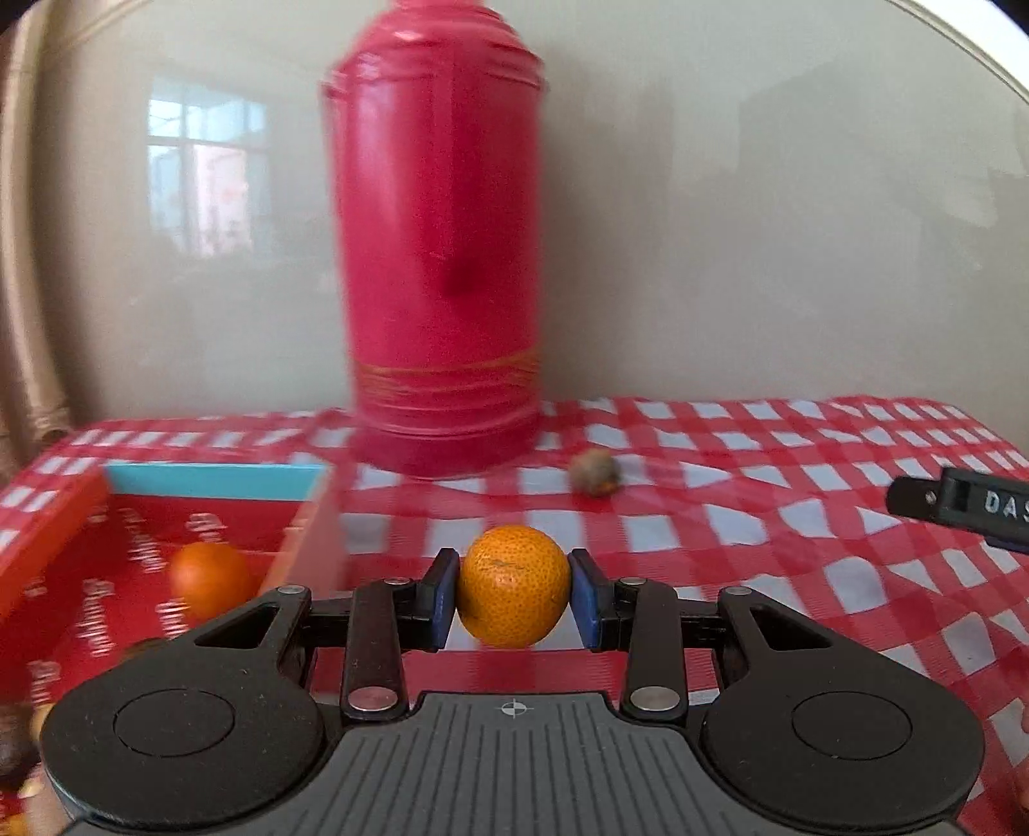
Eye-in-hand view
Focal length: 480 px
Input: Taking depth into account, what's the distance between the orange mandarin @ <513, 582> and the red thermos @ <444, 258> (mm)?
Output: The distance from the orange mandarin @ <513, 582> to the red thermos @ <444, 258> is 195 mm.
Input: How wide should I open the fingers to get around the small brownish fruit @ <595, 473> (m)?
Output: A gripper closing on the small brownish fruit @ <595, 473> needs an opening of about 0.034 m.
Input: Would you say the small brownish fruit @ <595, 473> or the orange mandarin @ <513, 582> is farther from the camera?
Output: Of the pair the small brownish fruit @ <595, 473> and the orange mandarin @ <513, 582>, the one farther out is the small brownish fruit.
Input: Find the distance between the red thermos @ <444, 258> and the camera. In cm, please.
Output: The distance from the camera to the red thermos @ <444, 258> is 25.2 cm.
